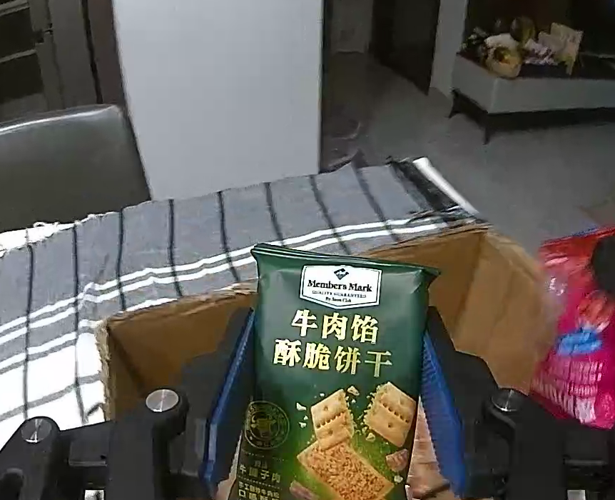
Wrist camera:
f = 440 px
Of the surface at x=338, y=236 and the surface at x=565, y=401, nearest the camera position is the surface at x=565, y=401.
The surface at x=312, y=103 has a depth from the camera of 134.2 centimetres.
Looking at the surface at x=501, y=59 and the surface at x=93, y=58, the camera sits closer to the surface at x=93, y=58.
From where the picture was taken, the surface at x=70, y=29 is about 105.8 centimetres away.
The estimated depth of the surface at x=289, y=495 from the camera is 10.4 centimetres.
